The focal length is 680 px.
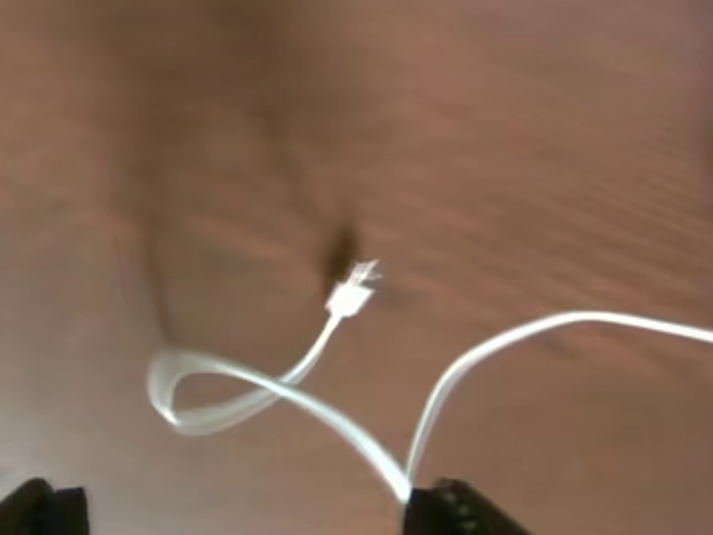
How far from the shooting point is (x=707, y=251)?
1.304ft

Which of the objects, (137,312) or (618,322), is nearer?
(137,312)

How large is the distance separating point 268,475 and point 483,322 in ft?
0.421

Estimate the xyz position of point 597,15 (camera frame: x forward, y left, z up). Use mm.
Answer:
(378, -123, 132)

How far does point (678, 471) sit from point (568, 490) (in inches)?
2.68

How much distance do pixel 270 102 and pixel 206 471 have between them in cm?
16.7

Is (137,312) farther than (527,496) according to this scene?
No

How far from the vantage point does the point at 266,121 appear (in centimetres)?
30.4

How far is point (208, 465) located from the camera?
286 mm

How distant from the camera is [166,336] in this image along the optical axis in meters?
0.282

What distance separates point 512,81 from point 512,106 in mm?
13

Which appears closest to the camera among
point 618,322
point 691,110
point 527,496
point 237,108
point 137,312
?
point 137,312

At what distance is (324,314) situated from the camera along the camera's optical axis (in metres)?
0.310

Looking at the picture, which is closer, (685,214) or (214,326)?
(214,326)

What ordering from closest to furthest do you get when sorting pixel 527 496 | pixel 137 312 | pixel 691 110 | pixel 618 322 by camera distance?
pixel 137 312 → pixel 527 496 → pixel 618 322 → pixel 691 110

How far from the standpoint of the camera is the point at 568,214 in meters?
0.364

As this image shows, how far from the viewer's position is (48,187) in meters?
0.266

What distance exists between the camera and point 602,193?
373mm

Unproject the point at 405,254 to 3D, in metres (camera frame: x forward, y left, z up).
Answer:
(0.328, -0.021, 0.006)

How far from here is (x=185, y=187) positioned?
28.9cm

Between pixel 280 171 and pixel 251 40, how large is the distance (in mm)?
61

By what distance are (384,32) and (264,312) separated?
146mm

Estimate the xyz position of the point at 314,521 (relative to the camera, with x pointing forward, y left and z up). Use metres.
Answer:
(0.303, 0.020, -0.115)
